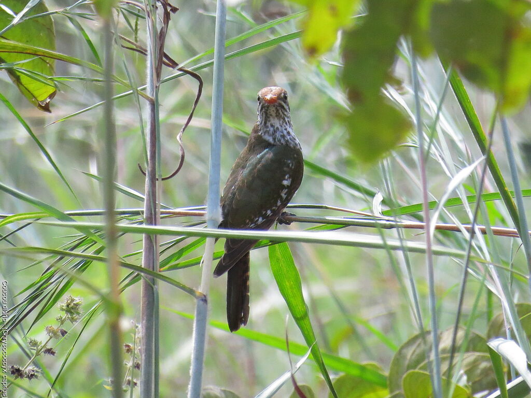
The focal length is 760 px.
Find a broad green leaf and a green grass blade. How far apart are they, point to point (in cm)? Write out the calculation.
Broad green leaf: at (302, 350), depth ~ 69.8 cm
Green grass blade: at (195, 68), depth ~ 61.3 cm
Difference across the image ~ 26.0 cm
Depth difference = 69.8 - 61.3 = 8.5 cm
Straight-line distance = sqrt(difference across the image**2 + depth difference**2) = sqrt(26.0**2 + 8.5**2) = 27.4 cm
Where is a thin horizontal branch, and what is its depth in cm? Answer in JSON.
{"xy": [316, 219], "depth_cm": 64.3}
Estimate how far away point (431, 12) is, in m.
0.355
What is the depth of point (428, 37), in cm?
35.6
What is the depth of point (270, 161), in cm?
88.2
